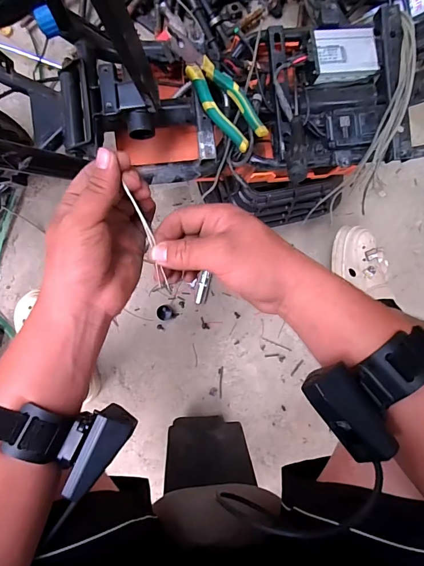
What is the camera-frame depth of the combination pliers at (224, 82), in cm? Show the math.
Opposite edges: (172, 13), (259, 138)
Physical size across the line of sight ≈ 21.9 cm
Size in pixels = √((259 − 172)² + (138 − 13)²) = 152 px
Focal length ≈ 350 px
Distance from the camera = focal length × physical size ÷ size in pixels = 350 × 21.9 ÷ 152 = 50.4 cm
